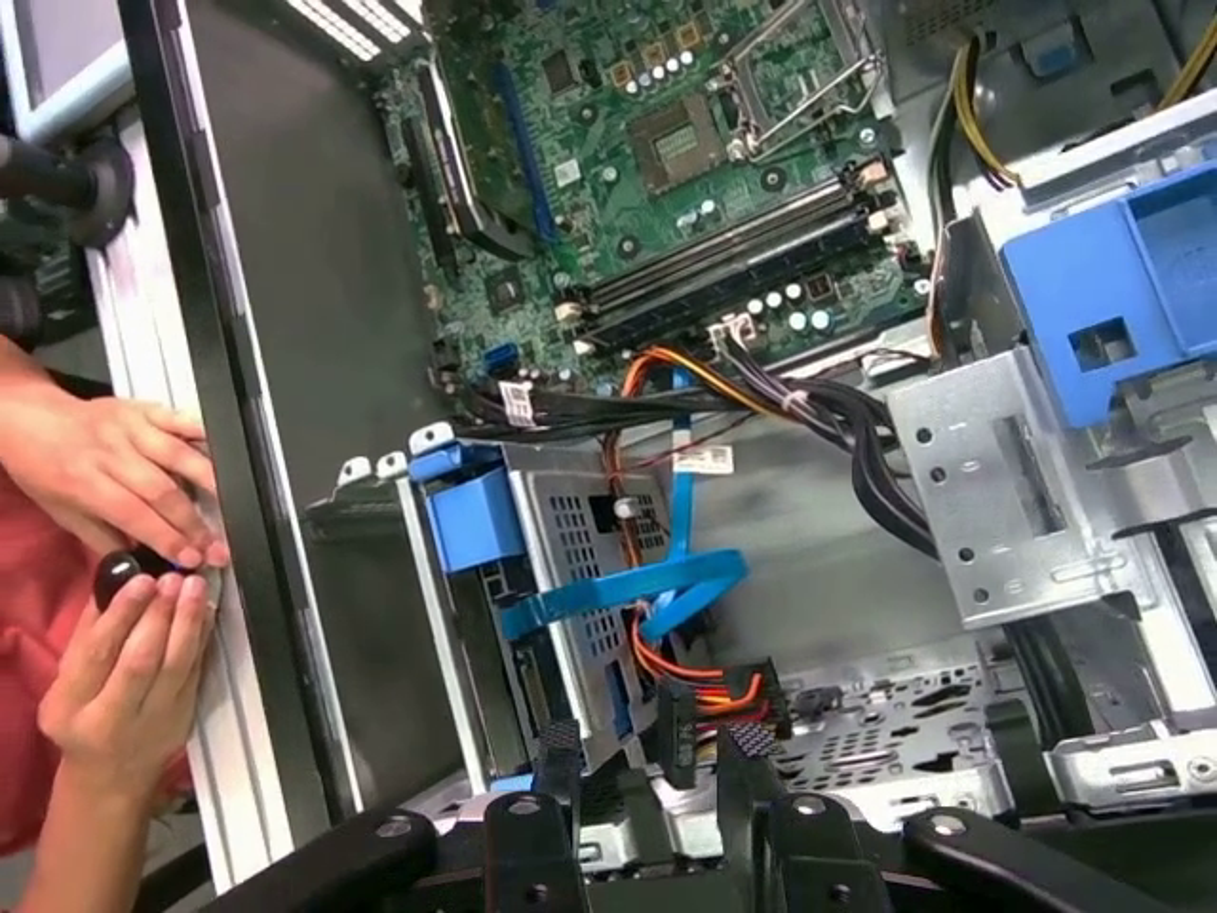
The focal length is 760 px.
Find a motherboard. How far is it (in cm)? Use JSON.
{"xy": [632, 172], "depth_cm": 37.7}
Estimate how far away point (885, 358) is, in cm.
33.1
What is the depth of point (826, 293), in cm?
33.1
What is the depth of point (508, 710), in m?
0.240
